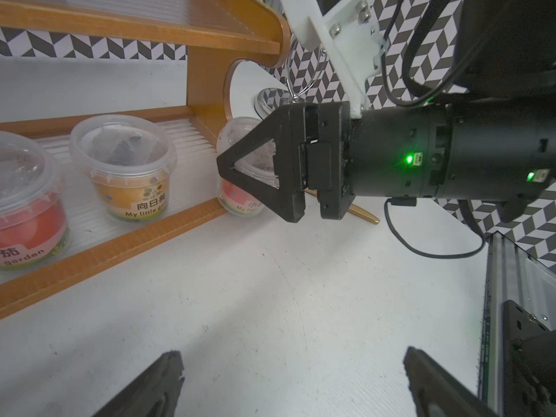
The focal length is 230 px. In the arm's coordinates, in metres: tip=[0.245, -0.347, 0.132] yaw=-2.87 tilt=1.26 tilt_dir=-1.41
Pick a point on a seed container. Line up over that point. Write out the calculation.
Seed container: at (238, 202)
Spot straight below the gripper: (232, 406)
Error right in the picture: about -0.024 m (measured parallel to the ground, though from here the point appears right of the landing spot)
Error up in the picture: about 0.161 m
Picture right, in the arm's axes = (cos(yaw), sin(yaw)) = (cos(-2.87), sin(-2.87)) = (-0.963, -0.268)
Picture up, in the arm's axes = (-sin(yaw), cos(yaw)) = (0.268, -0.963)
Move = error right * picture right + error up * picture up = -0.024 * (-0.963, -0.268) + 0.161 * (0.268, -0.963) = (0.066, -0.149) m
Goal = tip + move = (0.245, -0.347) + (0.066, -0.149) = (0.311, -0.496) m
Length of the move = sqrt(0.066^2 + (-0.149)^2) = 0.163 m
Already lined up (within 0.02 m)? 0.163 >= 0.02, so no
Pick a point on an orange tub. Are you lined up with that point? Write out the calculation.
Orange tub: at (133, 187)
Spot straight below the gripper: (232, 406)
Error right in the picture: about -0.108 m
Error up in the picture: about 0.117 m
Picture right, in the arm's axes = (cos(yaw), sin(yaw)) = (cos(-2.87), sin(-2.87)) = (-0.963, -0.268)
Picture up, in the arm's axes = (-sin(yaw), cos(yaw)) = (0.268, -0.963)
Move = error right * picture right + error up * picture up = -0.108 * (-0.963, -0.268) + 0.117 * (0.268, -0.963) = (0.135, -0.084) m
Goal = tip + move = (0.245, -0.347) + (0.135, -0.084) = (0.380, -0.431) m
Length of the move = sqrt(0.135^2 + (-0.084)^2) = 0.159 m
Lined up (within 0.02 m)? 0.159 >= 0.02, so no
